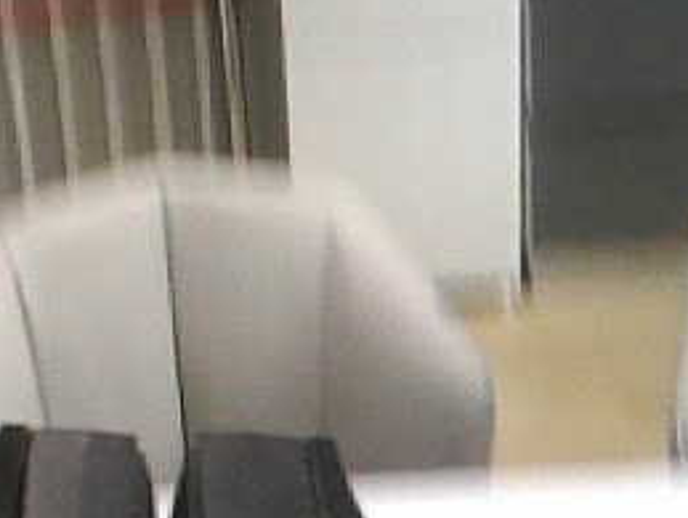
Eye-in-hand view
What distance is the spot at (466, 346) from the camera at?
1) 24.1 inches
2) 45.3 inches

2

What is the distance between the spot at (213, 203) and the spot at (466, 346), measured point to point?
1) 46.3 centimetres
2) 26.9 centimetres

2

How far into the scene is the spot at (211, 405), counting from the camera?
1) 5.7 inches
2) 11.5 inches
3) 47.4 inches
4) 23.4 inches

3

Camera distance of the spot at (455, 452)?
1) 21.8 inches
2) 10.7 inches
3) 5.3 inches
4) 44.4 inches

4

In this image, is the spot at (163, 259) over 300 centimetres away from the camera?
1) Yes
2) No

2

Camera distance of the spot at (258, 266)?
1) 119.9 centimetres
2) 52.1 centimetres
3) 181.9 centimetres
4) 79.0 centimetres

1

